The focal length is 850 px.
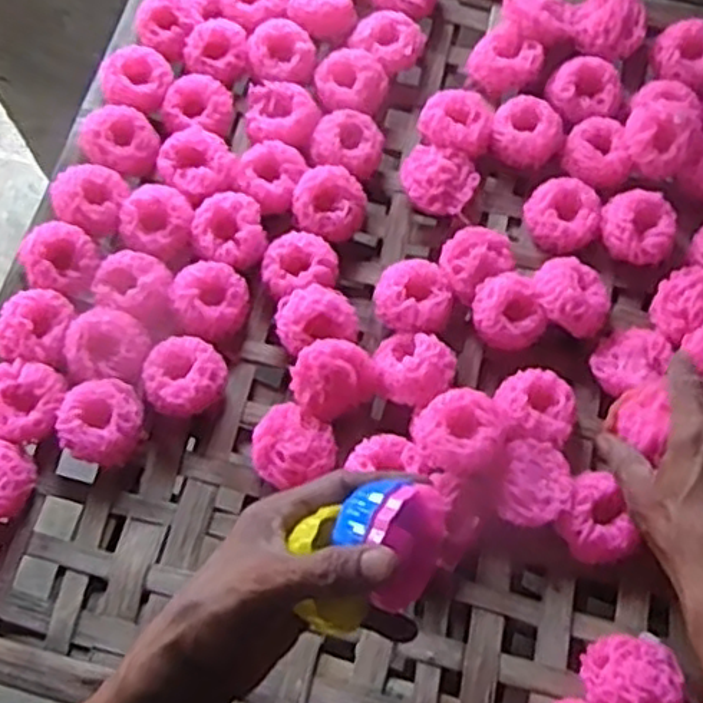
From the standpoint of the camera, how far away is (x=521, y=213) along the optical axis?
0.620 m

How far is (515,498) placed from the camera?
512 millimetres

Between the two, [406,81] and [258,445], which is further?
[406,81]

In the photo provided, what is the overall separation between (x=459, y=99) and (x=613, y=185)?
0.128m

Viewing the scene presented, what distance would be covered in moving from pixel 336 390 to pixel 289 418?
0.115ft

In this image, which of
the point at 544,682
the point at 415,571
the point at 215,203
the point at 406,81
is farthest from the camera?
the point at 406,81

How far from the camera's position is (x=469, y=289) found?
575 mm

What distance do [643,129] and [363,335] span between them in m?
0.244

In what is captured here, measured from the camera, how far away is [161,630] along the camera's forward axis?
1.293 ft

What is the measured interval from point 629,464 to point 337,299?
212 millimetres

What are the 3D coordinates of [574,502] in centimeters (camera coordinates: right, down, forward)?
(13.4, 9.1, 50.9)

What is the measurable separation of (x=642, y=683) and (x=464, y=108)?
0.399 metres

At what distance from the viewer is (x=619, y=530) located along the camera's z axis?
504 mm

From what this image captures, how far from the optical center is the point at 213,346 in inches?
22.34

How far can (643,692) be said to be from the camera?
45.6 centimetres

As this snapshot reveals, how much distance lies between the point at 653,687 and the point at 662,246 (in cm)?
28.4

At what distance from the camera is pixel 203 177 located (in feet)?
1.992

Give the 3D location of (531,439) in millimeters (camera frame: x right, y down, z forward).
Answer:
(113, 55, 529)

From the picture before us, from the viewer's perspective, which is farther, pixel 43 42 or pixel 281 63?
pixel 43 42

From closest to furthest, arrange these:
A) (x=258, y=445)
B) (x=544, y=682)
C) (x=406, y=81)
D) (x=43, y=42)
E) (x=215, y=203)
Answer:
(x=544, y=682) → (x=258, y=445) → (x=215, y=203) → (x=406, y=81) → (x=43, y=42)

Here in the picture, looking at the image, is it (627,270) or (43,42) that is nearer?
(627,270)

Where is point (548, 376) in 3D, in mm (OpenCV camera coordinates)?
(127, 16, 545)

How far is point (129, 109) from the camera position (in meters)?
0.614
